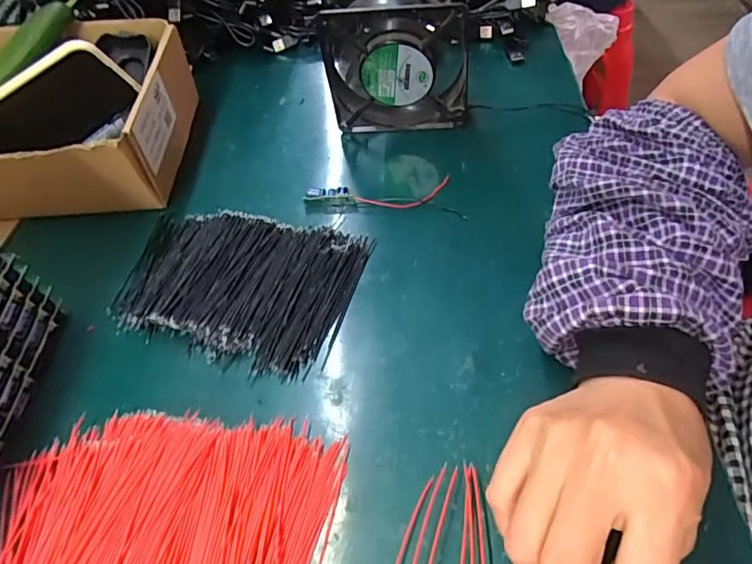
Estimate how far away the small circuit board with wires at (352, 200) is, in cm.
43.7
